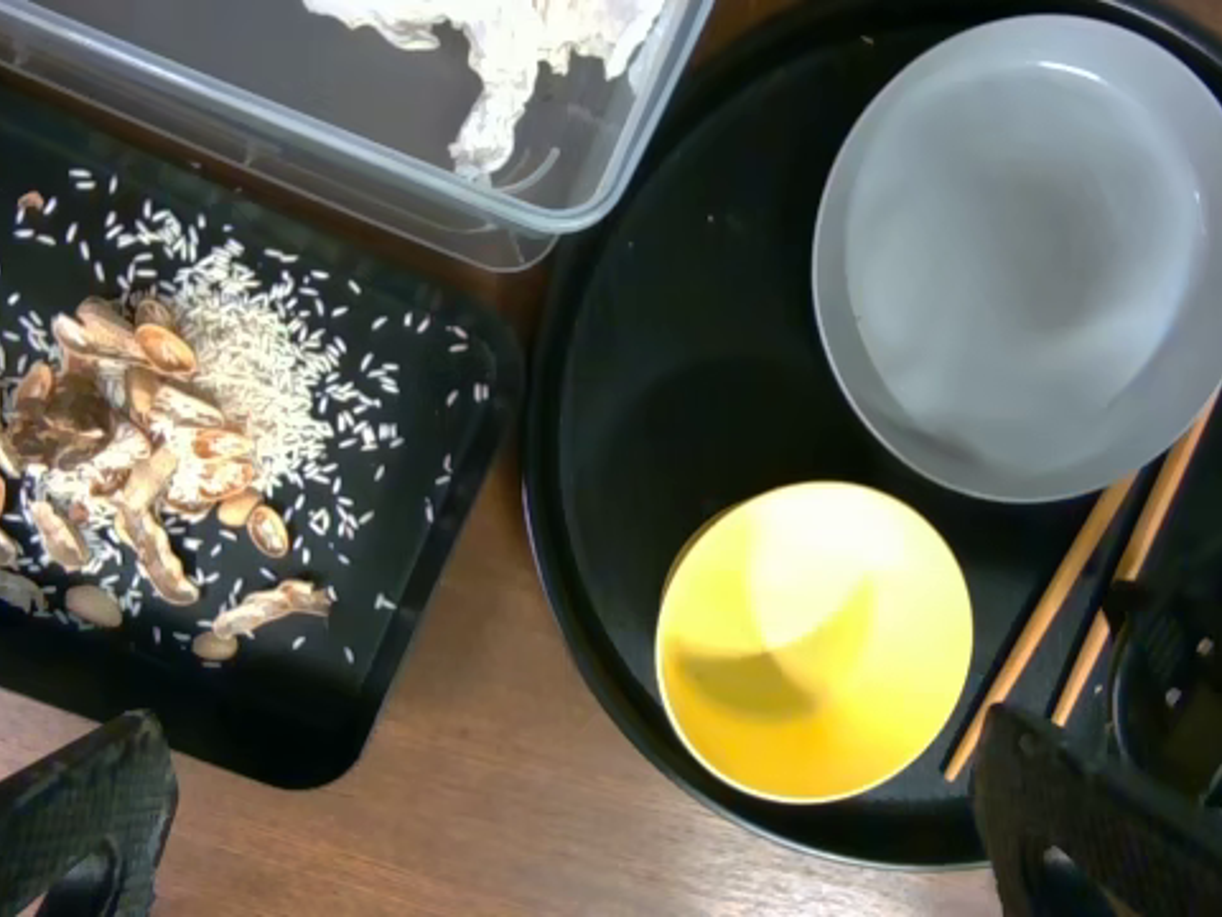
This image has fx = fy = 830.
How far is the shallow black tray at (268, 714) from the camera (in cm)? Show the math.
Real size ≈ 19.5 cm
Edges: (18, 689), (202, 182)
Apparent size = sqrt((202 - 18)^2 + (689 - 182)^2) = 539 px
Distance from the camera = focal length * real size / apparent size = 830 * 19.5 / 539 = 30.0 cm
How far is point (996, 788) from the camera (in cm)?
9.1
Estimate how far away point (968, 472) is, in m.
0.341
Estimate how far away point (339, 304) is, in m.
0.311
